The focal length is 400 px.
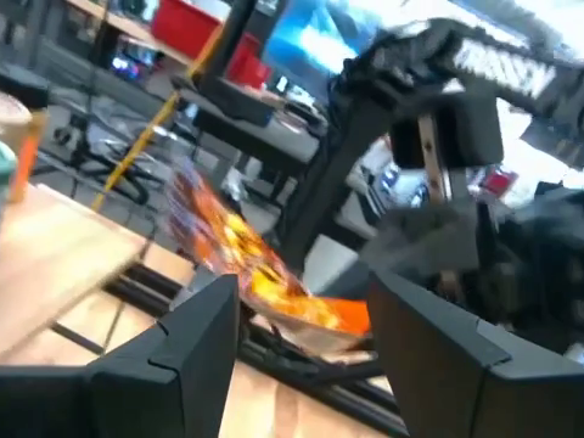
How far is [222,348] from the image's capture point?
3.40 inches

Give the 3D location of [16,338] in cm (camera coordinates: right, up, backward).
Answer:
(-16.9, -7.4, -22.7)

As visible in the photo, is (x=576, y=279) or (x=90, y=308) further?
(x=90, y=308)

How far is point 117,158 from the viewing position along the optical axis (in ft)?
8.584

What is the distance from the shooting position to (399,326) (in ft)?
0.280

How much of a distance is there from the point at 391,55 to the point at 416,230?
0.249 m

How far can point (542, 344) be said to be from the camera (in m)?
0.192

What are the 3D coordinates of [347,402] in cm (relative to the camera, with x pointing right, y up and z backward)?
(7.8, -26.2, -56.6)

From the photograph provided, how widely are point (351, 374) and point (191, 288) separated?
0.260m

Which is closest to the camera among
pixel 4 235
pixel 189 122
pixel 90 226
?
pixel 4 235

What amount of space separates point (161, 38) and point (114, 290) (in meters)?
1.663

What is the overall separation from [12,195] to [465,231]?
0.357 meters

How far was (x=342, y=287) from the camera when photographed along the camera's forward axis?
7.42 inches

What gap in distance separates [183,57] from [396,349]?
201.7cm

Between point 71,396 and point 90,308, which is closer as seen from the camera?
point 71,396

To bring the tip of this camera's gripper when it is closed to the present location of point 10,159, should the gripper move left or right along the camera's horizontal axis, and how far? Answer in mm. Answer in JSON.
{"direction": "left", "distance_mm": 148}

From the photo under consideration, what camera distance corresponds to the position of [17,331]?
9.13 inches

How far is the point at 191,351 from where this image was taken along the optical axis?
66 millimetres

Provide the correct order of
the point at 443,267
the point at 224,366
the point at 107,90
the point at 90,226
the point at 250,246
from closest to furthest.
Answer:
1. the point at 224,366
2. the point at 250,246
3. the point at 443,267
4. the point at 90,226
5. the point at 107,90

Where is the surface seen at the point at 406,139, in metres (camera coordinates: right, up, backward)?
(0.064, 0.044, -0.226)

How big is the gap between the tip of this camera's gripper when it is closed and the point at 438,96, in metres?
0.133

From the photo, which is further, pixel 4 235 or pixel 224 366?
pixel 4 235

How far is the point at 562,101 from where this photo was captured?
0.261m

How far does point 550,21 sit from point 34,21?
4151mm

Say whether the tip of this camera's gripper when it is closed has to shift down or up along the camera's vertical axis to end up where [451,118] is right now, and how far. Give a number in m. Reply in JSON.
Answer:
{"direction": "up", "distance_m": 0.068}

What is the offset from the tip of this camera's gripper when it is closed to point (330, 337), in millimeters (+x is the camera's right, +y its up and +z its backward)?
(12, -26, -45)

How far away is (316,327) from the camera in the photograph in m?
0.151
